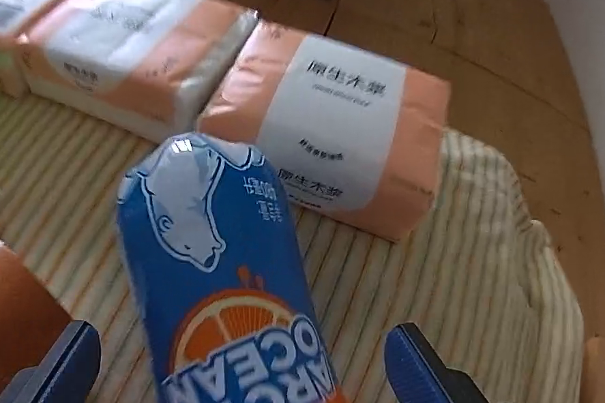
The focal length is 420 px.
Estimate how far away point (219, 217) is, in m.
0.137
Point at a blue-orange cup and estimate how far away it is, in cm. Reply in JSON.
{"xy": [239, 327], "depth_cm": 12.2}
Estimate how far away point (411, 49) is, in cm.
80.9
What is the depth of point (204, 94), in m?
0.194
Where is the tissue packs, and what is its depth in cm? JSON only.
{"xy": [328, 129], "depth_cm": 18.0}
